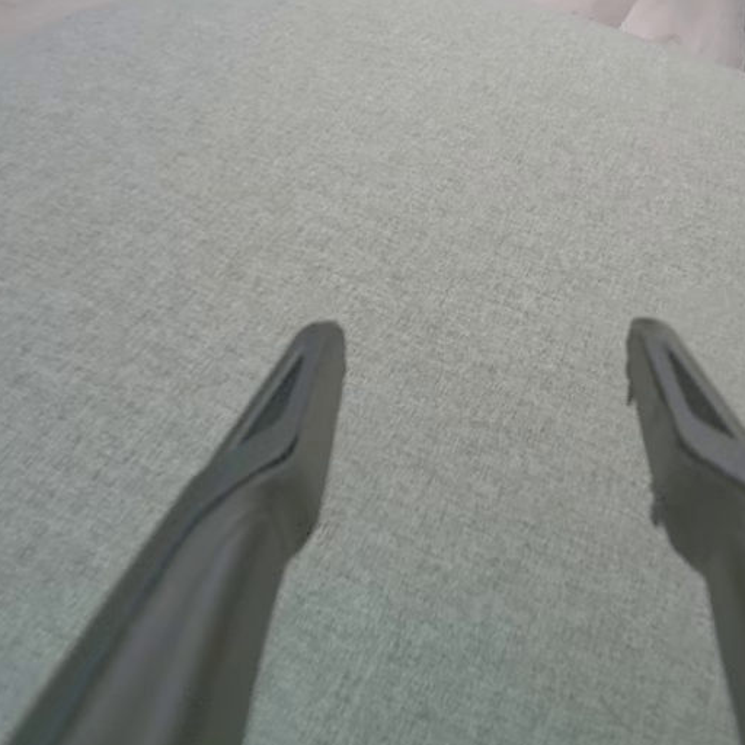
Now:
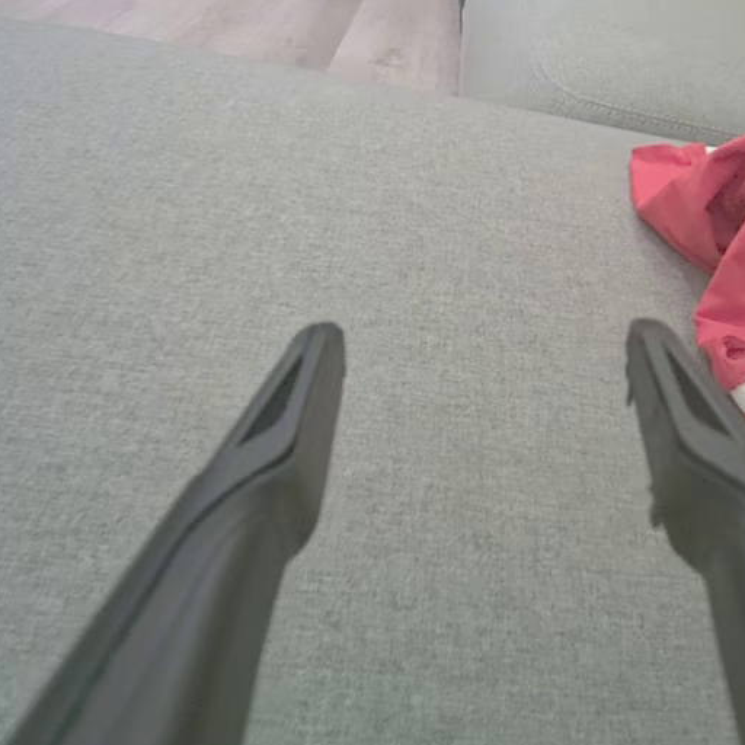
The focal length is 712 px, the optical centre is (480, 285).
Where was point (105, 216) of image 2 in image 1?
[506, 141]
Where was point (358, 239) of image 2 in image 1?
[734, 209]
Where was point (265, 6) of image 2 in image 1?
out of view
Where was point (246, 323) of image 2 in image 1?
[637, 265]
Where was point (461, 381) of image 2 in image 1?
out of view
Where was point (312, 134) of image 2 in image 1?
[678, 100]
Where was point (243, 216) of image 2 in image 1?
[626, 165]
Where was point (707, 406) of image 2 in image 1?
on the gripper
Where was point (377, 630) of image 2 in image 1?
out of view
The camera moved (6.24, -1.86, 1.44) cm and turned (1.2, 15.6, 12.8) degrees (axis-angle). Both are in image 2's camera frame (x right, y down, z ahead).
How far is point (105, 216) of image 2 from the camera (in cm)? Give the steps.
Match in image 1: (506, 141)
Lens distortion: small
Without the rotation = (506, 141) rotated by (-1.2, -15.6, -12.8) degrees = (278, 172)
Parallax in x = 278 - 105 = 173 px
Pixels from centre = 278 - 480 = -202 px
Depth = (focal length · move right - pixels from centre · move ahead) / parallax = (712 · 6.24 - (-202) · 1.44) / 173 = (4442.88 - (-290.88)) / 173 = 4733.76 / 173 = 27.4 cm
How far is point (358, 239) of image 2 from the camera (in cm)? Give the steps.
Match in image 1: (734, 209)
Lens distortion: small
Without the rotation = (734, 209) rotated by (-1.2, -15.6, -12.8) degrees = (512, 197)
Parallax in x = 512 - 358 = 154 px
Pixels from centre = 512 - 480 = 32 px
Depth = (focal length · move right - pixels from centre · move ahead) / parallax = (712 · 6.24 - 32 · 1.44) / 154 = (4442.88 - 46.08) / 154 = 4396.8 / 154 = 28.6 cm
